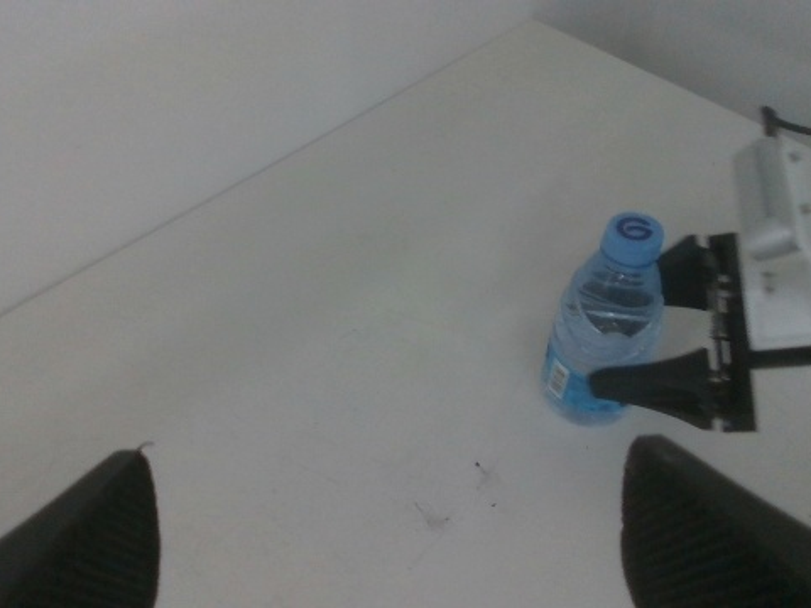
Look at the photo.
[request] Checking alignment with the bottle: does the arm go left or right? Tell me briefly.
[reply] To line up with the bottle, the gripper must shift right.
